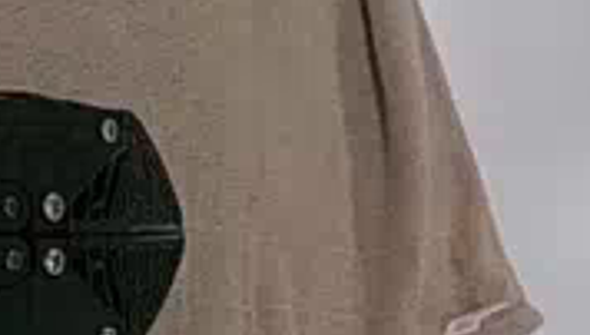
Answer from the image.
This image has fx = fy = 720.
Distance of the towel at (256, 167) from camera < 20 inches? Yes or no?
Yes.
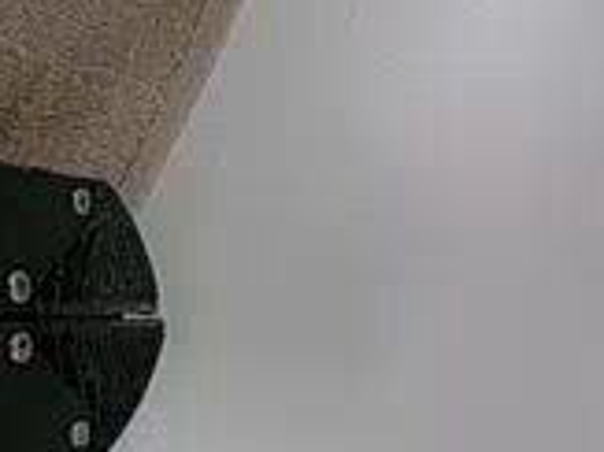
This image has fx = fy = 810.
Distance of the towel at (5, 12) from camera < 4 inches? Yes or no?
No.
